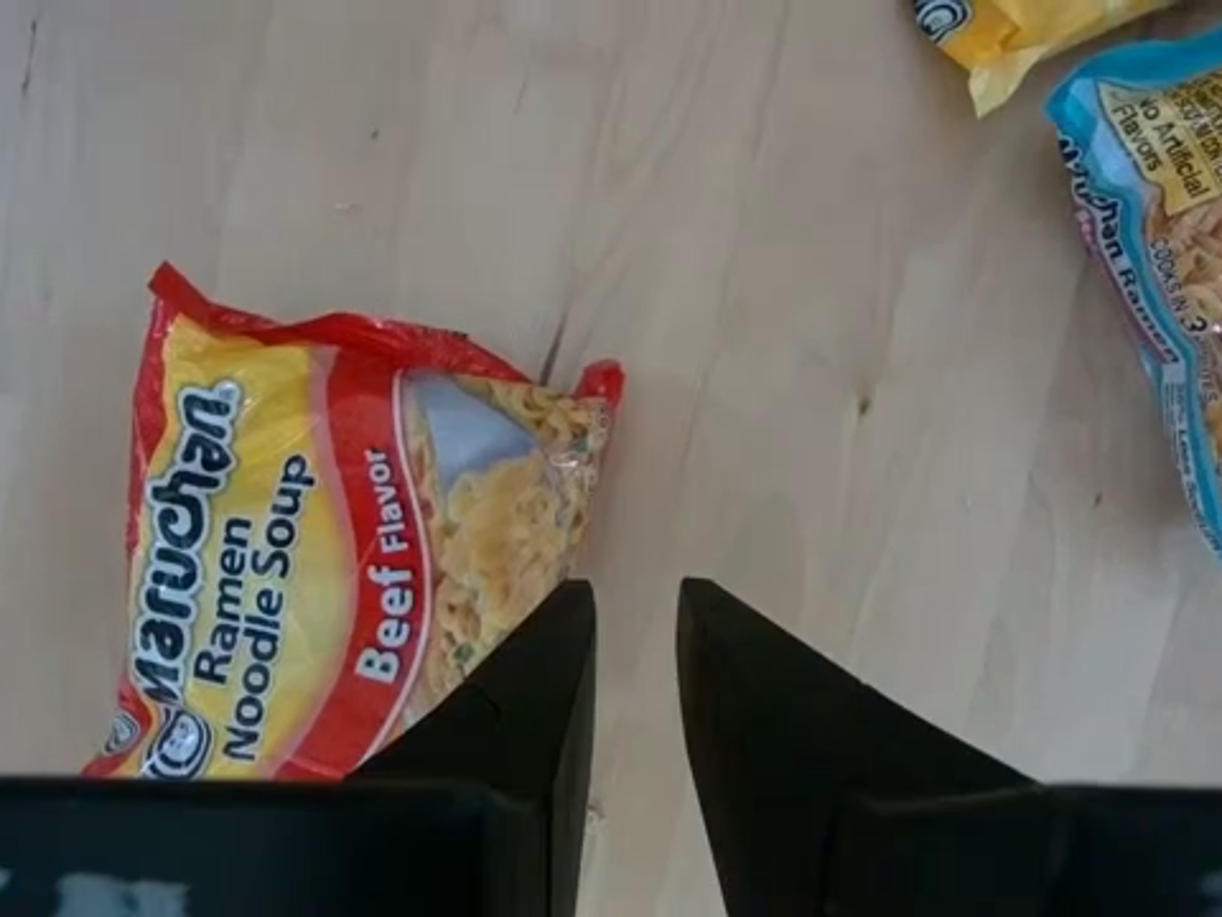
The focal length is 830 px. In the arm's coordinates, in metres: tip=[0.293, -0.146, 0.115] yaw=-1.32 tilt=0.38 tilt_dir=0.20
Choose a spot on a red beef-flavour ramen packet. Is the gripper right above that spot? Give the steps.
Red beef-flavour ramen packet: at (332, 551)
Where the gripper would land: (584, 549)
Error right in the image ≈ -0.059 m
Error up in the image ≈ 0.003 m
Image right, in the arm's axes = (cos(yaw), sin(yaw)) = (cos(-1.32), sin(-1.32)) = (0.248, -0.969)
Image up, in the arm's axes = (-sin(yaw), cos(yaw)) = (0.969, 0.248)
Move = error right · image right + error up · image up = -0.059 · (0.248, -0.969) + 0.003 · (0.969, 0.248) = (-0.012, 0.058) m
Target = tip + move = (0.293, -0.146) + (-0.012, 0.058) = (0.281, -0.088) m
Length of the move = √((-0.012)² + 0.058²) = 0.059 m
Lined up (within 0.02 m)? 0.059 ≥ 0.02, so no
